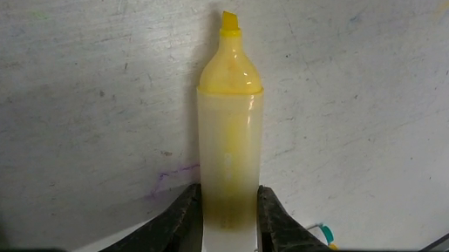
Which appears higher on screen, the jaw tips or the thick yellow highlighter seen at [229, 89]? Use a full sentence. The thick yellow highlighter seen at [229, 89] is higher in the picture.
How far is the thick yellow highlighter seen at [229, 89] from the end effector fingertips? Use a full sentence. The Euclidean distance from the gripper fingertips to the thick yellow highlighter is 51 millimeters.
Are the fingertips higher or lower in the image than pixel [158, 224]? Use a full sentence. The fingertips are higher in the image.
